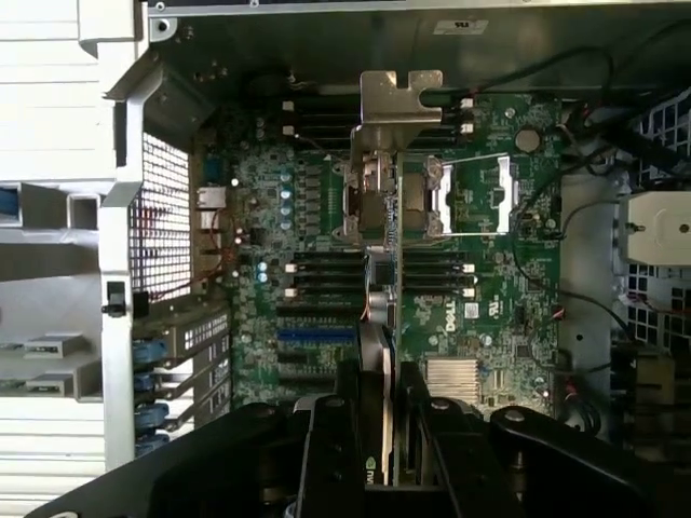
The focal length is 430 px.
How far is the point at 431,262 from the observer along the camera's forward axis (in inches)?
14.19

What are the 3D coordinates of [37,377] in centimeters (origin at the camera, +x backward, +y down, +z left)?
(-39.1, 10.5, 28.6)

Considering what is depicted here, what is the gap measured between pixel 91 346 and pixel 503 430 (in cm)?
41.1

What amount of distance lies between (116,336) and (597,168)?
38.5cm

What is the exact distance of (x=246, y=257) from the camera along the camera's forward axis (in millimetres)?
372

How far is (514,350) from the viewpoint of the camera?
0.363 meters

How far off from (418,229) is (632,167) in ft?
0.615

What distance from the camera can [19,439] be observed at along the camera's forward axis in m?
0.414

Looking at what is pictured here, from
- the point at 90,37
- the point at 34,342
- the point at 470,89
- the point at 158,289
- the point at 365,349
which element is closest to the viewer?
the point at 365,349

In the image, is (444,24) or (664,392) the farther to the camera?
(664,392)

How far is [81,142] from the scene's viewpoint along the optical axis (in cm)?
40.2

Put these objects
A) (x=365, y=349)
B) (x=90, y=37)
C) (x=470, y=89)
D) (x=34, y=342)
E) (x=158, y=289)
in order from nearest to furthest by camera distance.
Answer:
(x=365, y=349), (x=90, y=37), (x=158, y=289), (x=470, y=89), (x=34, y=342)

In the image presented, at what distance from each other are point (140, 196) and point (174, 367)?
10.9cm

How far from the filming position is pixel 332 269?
0.367 metres

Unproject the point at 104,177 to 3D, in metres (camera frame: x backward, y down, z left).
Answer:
(-0.400, -0.082, 0.228)

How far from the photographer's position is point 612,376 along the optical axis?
0.316m

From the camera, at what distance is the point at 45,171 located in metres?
0.404

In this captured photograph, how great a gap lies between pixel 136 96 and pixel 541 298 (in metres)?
0.334

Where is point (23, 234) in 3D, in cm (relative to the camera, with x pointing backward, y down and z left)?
(-40.0, -2.8, 30.7)

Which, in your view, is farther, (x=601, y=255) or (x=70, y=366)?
(x=70, y=366)

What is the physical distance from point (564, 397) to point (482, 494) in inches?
13.54

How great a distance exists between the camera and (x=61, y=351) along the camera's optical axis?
1.237 ft

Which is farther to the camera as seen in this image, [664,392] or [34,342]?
[34,342]
